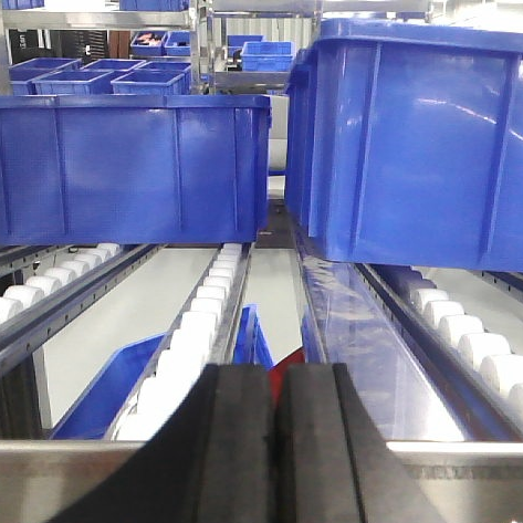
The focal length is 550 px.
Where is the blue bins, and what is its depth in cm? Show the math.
Position in the image: (124, 167)
Edge pixels: (115, 95), (116, 242)
Apparent span = sqrt((116 - 115)^2 + (242 - 95)^2) = 147 px
True span: about 16.8 cm
Distance = focal length * true span / apparent span = 550 * 16.8 / 147 = 62.9 cm
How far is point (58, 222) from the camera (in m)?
0.64
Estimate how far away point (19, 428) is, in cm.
86.2
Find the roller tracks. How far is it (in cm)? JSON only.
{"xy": [477, 342], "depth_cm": 31.8}
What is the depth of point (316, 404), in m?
0.09
